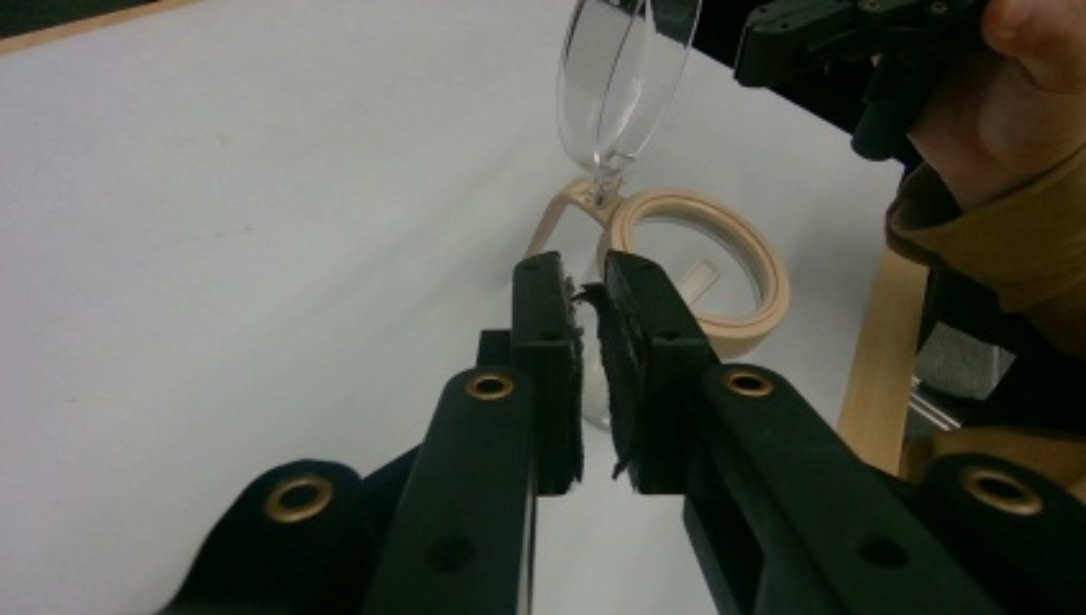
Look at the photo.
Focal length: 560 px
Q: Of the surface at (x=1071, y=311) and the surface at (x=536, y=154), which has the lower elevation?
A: The surface at (x=536, y=154).
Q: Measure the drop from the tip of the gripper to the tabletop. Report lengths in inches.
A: Approximately 6.2 in.
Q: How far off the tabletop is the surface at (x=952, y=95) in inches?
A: Approximately 5.9 in.
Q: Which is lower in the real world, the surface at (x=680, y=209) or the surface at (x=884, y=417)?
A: The surface at (x=884, y=417).
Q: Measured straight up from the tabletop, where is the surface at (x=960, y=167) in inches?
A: Approximately 4.9 in.
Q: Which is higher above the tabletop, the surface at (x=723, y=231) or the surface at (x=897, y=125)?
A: The surface at (x=897, y=125).
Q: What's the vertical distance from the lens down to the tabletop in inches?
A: Approximately 9.3 in.
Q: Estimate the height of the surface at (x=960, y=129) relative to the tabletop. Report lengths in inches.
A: Approximately 5.5 in.
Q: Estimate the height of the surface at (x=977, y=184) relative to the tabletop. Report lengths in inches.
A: Approximately 4.7 in.
